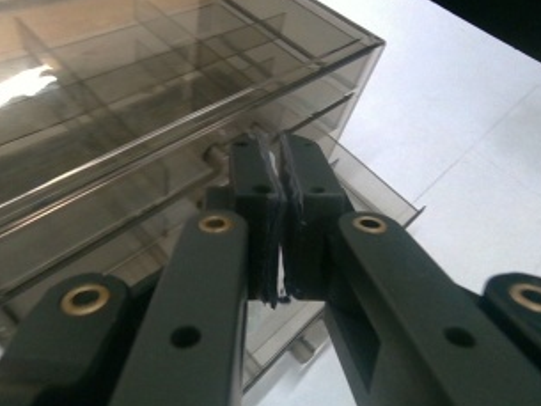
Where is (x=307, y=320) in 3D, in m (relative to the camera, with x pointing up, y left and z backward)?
(-0.068, -0.021, -0.224)

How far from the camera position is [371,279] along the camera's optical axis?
65mm

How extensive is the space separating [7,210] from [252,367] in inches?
5.55

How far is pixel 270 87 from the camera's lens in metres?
0.180

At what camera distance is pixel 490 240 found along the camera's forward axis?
0.295 metres

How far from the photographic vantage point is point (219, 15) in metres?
0.280

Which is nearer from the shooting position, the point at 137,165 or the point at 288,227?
the point at 288,227

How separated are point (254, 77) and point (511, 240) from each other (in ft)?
0.748

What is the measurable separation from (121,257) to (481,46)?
20.26 inches

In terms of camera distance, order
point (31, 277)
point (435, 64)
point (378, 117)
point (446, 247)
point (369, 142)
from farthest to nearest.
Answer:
point (435, 64)
point (378, 117)
point (369, 142)
point (446, 247)
point (31, 277)

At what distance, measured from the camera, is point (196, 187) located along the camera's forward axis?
0.178 metres

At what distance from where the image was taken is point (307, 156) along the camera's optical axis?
0.105 metres

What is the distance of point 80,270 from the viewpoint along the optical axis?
15.3cm

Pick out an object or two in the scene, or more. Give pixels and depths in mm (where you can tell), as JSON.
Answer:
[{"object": "low drawer", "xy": [378, 194], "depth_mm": 297}, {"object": "box", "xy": [71, 98]}]

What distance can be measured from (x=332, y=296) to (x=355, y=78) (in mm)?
179

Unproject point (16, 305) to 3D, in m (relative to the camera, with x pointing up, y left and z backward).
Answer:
(-0.038, 0.094, -0.136)

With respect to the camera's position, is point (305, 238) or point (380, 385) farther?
point (305, 238)

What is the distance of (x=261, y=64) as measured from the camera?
280 millimetres
